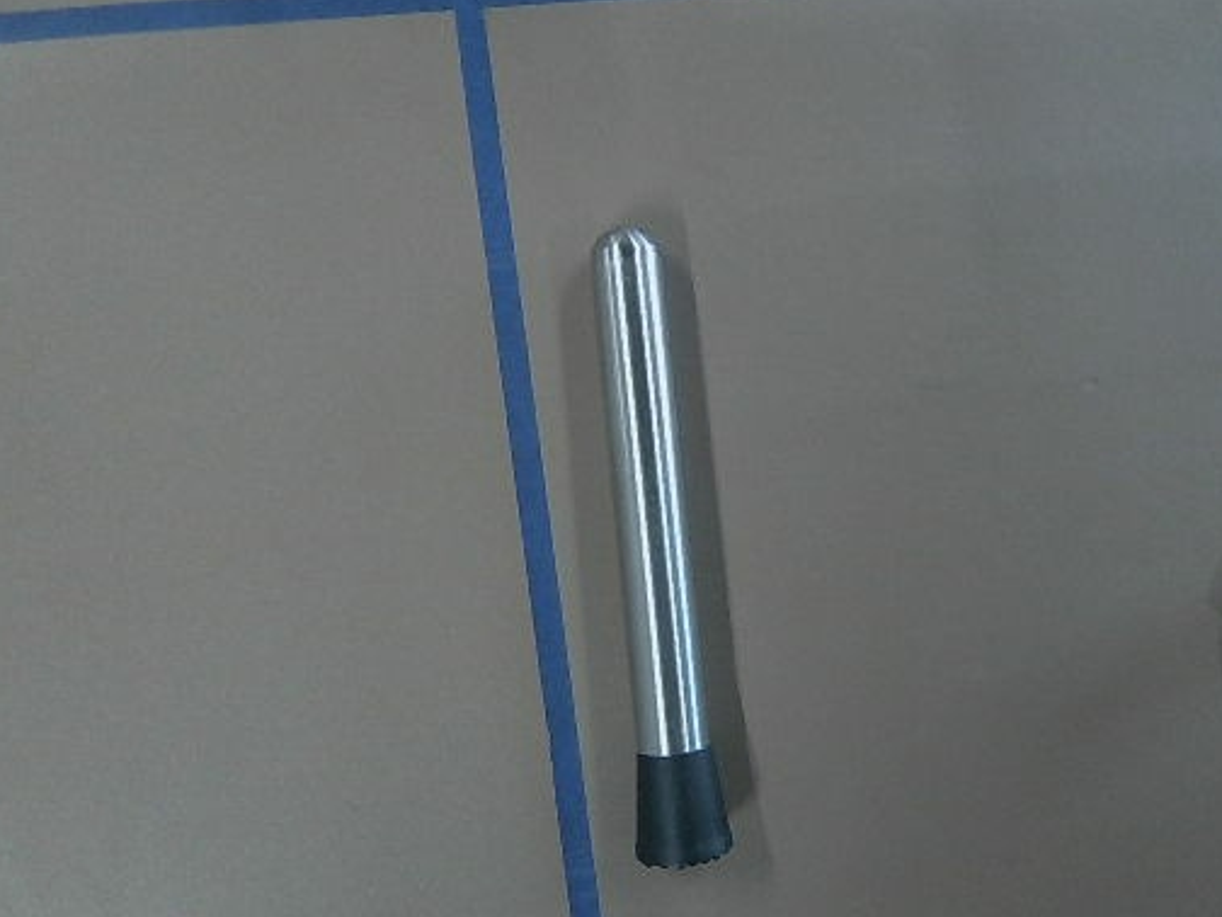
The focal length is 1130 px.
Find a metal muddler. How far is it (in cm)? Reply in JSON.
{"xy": [682, 813], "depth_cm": 36.5}
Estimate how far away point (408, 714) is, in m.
0.374
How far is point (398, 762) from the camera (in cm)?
37.3
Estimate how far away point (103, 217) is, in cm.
36.4
